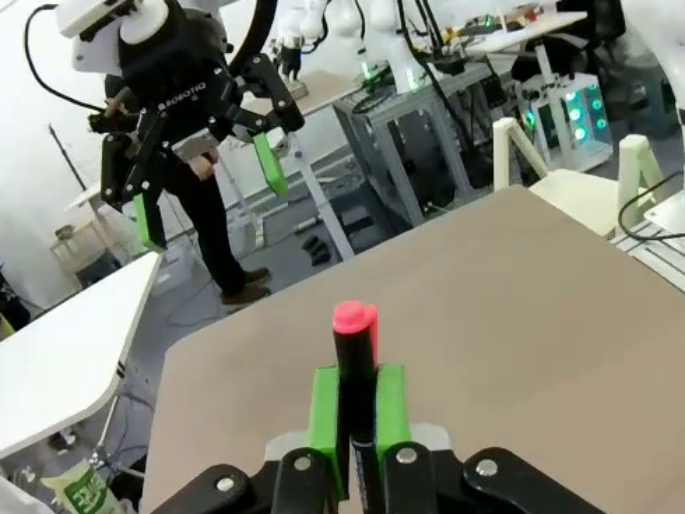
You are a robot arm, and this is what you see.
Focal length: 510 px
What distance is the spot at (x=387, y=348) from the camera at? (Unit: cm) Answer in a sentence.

The spot at (x=387, y=348) is at a depth of 55.1 centimetres.

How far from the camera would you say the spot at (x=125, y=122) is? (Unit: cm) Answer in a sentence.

The z-distance from the camera to the spot at (x=125, y=122) is 38.4 centimetres.

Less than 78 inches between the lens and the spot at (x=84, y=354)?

Yes

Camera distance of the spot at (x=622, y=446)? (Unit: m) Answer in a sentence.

The distance from the camera to the spot at (x=622, y=446) is 0.328 metres.

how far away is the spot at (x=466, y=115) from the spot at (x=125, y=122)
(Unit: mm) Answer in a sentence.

From the spot at (x=125, y=122) to the spot at (x=466, y=115) it is 2383 millimetres.

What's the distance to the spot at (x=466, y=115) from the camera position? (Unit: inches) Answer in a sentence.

The range from the camera to the spot at (x=466, y=115) is 99.6 inches.

